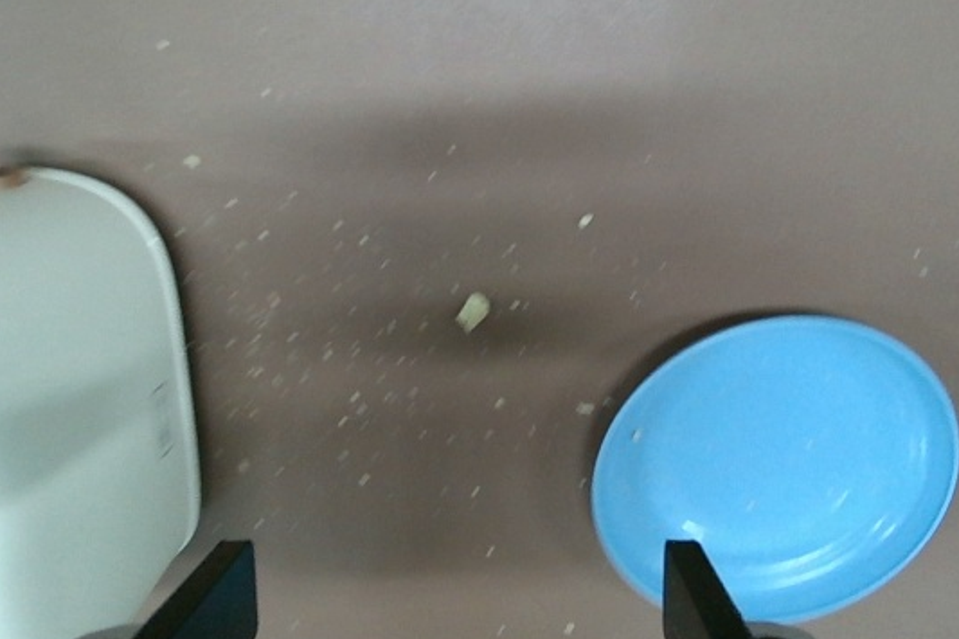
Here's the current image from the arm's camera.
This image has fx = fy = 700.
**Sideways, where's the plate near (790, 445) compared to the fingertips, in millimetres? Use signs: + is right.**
+171

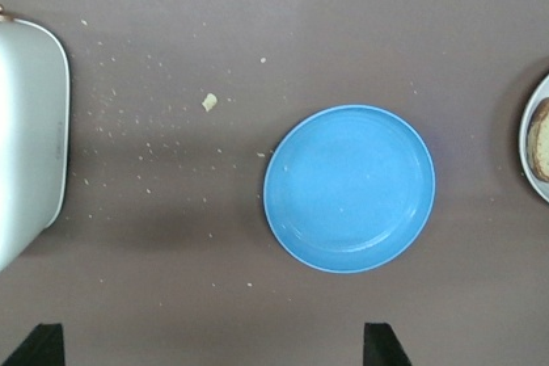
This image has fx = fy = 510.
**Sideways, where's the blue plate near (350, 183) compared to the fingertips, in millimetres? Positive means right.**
+129

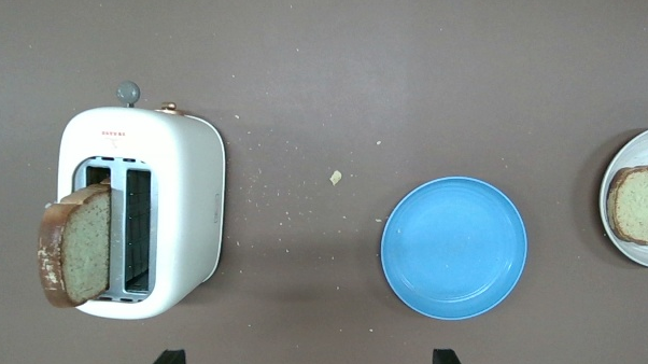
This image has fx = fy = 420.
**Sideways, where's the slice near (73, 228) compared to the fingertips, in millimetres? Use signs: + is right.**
-225

